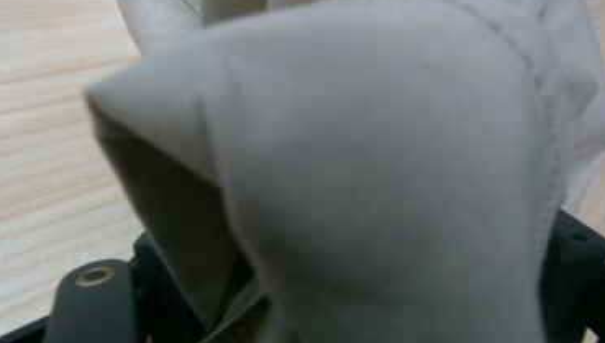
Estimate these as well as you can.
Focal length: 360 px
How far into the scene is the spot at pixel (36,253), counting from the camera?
Depth: 10.7 cm.
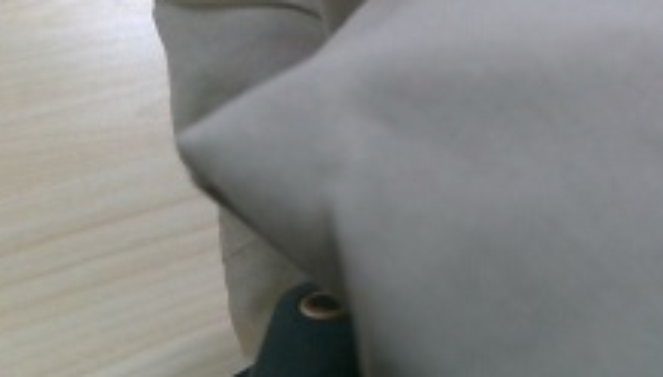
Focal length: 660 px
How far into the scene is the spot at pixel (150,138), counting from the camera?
Depth: 28.7 cm.
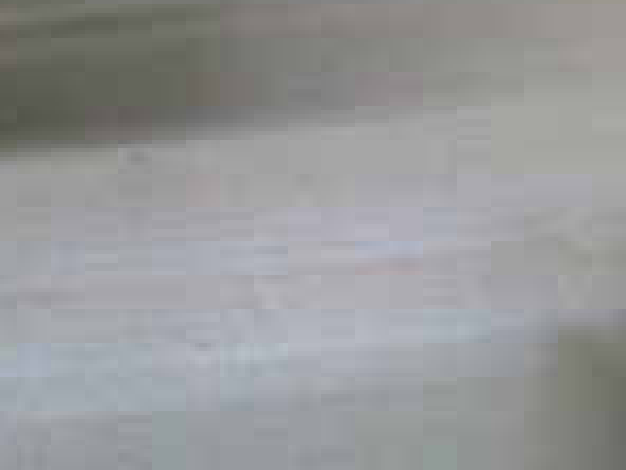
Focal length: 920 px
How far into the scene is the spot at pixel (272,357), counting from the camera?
Depth: 10.1 cm.
